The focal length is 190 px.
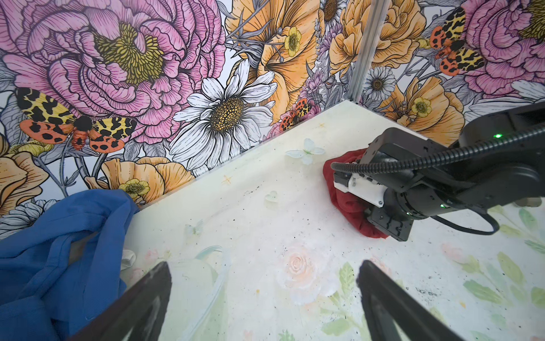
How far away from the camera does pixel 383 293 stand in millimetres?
76

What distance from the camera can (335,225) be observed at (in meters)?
0.43

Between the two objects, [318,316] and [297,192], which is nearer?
[318,316]

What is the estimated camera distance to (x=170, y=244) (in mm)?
418

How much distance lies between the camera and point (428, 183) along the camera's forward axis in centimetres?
23.5

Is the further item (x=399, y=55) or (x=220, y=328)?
(x=399, y=55)

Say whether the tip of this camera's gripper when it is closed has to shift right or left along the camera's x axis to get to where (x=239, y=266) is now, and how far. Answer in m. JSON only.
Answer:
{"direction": "left", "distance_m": 0.053}

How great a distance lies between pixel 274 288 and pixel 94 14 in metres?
0.51

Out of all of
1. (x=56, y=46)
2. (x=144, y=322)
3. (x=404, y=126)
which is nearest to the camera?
(x=144, y=322)

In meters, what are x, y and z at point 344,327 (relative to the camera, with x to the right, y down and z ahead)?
(0.127, 0.247, 0.311)

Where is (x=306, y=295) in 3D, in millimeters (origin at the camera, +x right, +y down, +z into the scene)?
(72, 219, 343)

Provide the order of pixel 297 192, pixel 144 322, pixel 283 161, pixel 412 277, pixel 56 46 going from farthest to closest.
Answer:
pixel 283 161
pixel 297 192
pixel 412 277
pixel 56 46
pixel 144 322

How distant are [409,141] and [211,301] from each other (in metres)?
0.39

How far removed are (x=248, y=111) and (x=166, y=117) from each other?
0.22 m

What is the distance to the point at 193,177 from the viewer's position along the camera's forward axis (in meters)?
0.56

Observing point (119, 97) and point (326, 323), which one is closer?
point (326, 323)

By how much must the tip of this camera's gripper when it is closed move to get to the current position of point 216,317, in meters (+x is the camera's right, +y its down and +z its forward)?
(-0.085, 0.194, 0.234)

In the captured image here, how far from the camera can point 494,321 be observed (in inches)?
12.06

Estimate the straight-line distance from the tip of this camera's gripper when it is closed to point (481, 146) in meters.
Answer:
0.23

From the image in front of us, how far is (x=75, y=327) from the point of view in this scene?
0.871ft

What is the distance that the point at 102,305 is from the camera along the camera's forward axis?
0.933ft

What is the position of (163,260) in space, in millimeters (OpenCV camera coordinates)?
(-213, 184, 395)

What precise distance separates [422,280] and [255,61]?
55.8cm

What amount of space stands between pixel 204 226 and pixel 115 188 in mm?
227

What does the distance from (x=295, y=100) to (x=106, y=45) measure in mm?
491

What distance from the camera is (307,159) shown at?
56.9cm

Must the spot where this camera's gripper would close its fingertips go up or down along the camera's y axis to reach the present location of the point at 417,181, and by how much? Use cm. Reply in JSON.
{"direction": "up", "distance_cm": 3.1}
